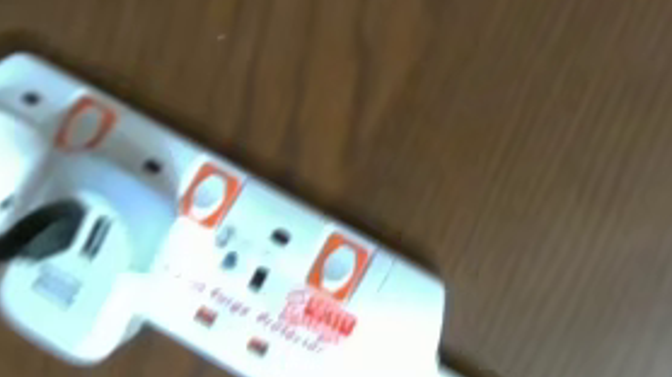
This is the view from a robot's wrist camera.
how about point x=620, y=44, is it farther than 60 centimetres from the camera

no

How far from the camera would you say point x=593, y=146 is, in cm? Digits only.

29.1

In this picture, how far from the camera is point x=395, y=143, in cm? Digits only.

30.0

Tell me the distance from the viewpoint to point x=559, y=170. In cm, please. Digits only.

29.3

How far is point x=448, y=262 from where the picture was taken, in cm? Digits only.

30.0

